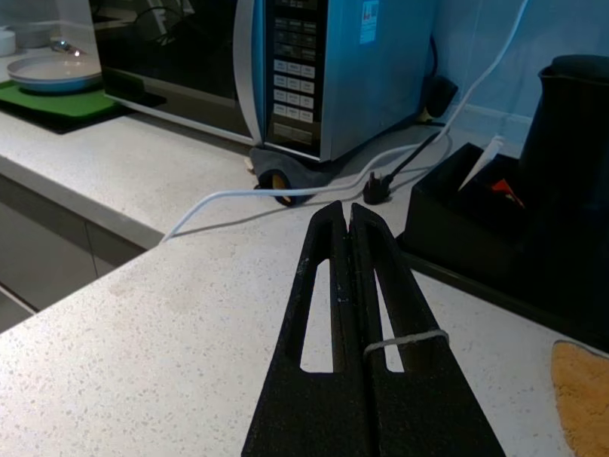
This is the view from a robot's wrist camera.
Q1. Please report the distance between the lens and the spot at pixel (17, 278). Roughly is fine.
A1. 105 centimetres

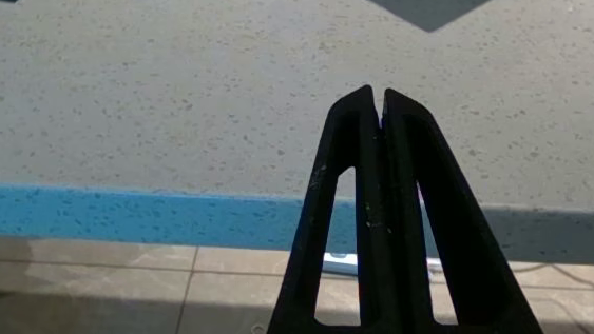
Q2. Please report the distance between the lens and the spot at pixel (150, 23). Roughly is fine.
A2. 44 centimetres

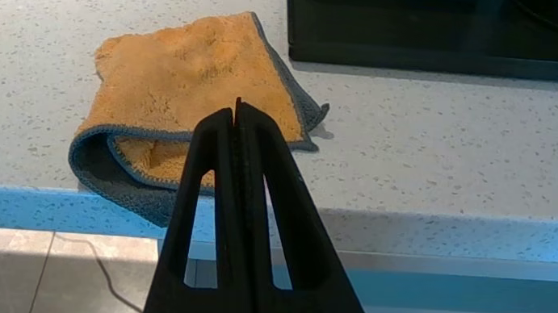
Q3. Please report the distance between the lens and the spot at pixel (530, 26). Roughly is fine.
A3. 46 centimetres

